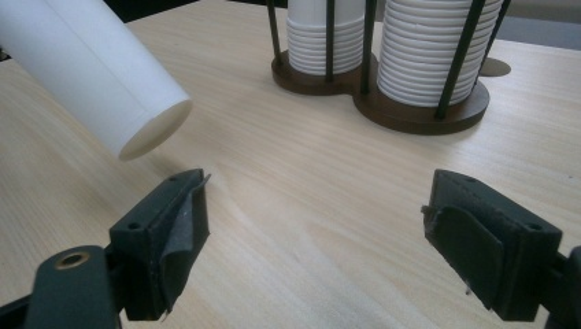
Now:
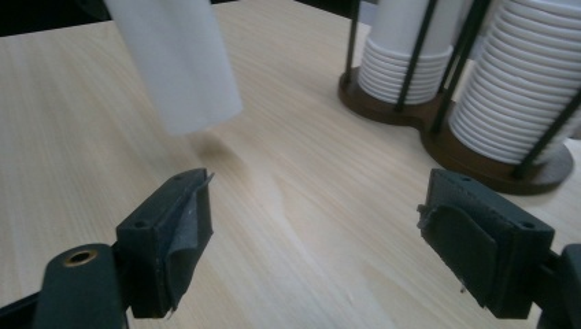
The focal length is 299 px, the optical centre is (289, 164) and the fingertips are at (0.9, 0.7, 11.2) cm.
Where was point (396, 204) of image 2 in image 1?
[336, 165]
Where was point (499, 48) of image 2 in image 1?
[397, 2]
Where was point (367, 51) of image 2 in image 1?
[289, 30]
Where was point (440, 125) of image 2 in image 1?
[368, 85]
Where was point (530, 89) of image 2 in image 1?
[430, 33]
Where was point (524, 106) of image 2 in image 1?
[428, 50]
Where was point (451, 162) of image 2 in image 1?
[383, 117]
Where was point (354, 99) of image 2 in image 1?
[288, 79]
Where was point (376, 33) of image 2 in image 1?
[292, 11]
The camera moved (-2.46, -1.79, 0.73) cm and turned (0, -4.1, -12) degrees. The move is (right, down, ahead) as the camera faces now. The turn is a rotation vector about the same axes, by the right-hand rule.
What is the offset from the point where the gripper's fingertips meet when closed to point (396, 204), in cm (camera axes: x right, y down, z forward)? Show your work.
In image 1: (336, 165)
Lens distortion: small
With the camera's turn undone = (336, 165) rotated by (0, 4.1, 12) degrees = (357, 177)
Disparity in x = 357 - 396 = -39 px
Pixels from centre = 357 - 289 = 68 px
Depth = (focal length · move right - pixels from centre · move ahead) / disparity = (299 · (-2.46) - 68 · 0.73) / (-39) = (-735.54 - 49.64) / (-39) = -785.18 / (-39) = 20.1 cm
Right of the camera = (x - centre x) · depth / focal length = (396 - 289) · 20.1 / 299 = 7.2 cm
Down from the camera = (y - centre y) · depth / focal length = (204 - 164) · 20.1 / 299 = 2.7 cm
Offset = (right, down, depth) - fingertips = (7.2, 2.7, 20.1) - (0.9, 0.7, 11.2) = (6.3, 2.0, 8.9) cm
Between the fingers? no
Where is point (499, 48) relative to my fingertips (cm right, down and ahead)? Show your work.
In image 1: (397, 2)
Lens distortion: small
With the camera's turn undone = (397, 2) rotated by (0, 4.1, 12) degrees = (455, 26)
Disparity in x = 455 - 499 = -44 px
Pixels from centre = 455 - 289 = 166 px
Depth = (focal length · move right - pixels from centre · move ahead) / disparity = (299 · (-2.46) - 166 · 0.73) / (-44) = (-735.54 - 121.18) / (-44) = -856.72 / (-44) = 19.5 cm
Right of the camera = (x - centre x) · depth / focal length = (499 - 289) · 19.5 / 299 = 13.7 cm
Down from the camera = (y - centre y) · depth / focal length = (48 - 164) · 19.5 / 299 = -7.6 cm
Offset = (right, down, depth) - fingertips = (13.7, -7.6, 19.5) - (0.9, 0.7, 11.2) = (12.8, -8.3, 8.3) cm
Between the fingers? no
